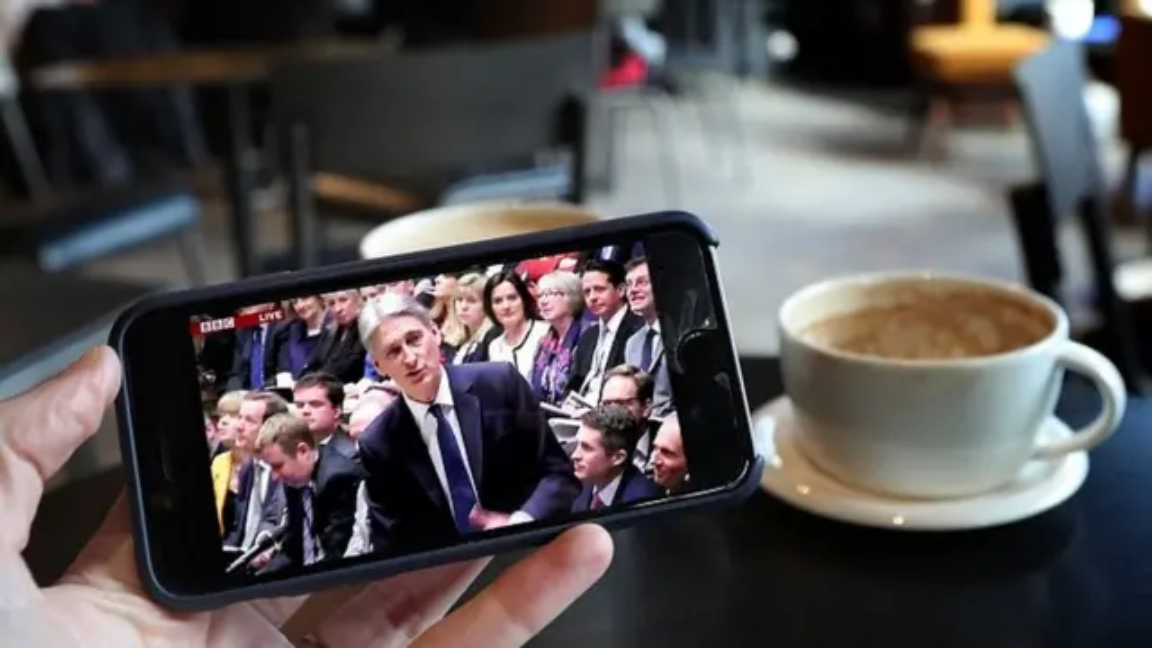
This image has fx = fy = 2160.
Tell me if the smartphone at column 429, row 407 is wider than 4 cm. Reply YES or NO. YES
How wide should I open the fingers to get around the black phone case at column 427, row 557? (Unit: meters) around 0.070 m
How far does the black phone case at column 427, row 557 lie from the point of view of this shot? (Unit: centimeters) around 47.2 cm
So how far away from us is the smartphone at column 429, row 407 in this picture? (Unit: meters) around 0.484 m
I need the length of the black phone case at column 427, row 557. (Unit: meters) around 0.139 m
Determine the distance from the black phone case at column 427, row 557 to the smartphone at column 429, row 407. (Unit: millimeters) around 35 mm
